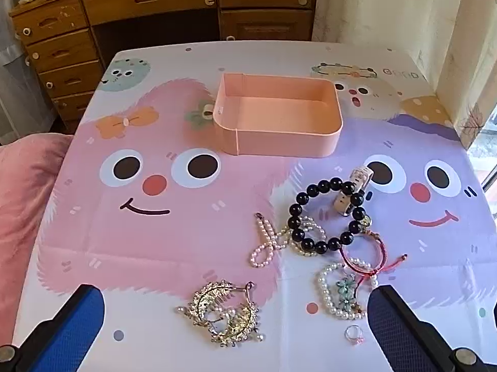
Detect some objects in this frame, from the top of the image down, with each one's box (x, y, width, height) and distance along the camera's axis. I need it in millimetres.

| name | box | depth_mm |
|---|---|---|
| pink plastic tray | [213, 73, 130, 84] | 480 |
| black bead bracelet | [287, 177, 80, 77] | 329 |
| white pearl bracelet | [249, 213, 77, 55] | 360 |
| white pearl bracelet | [317, 257, 61, 63] | 326 |
| clear ring | [345, 325, 19, 20] | 298 |

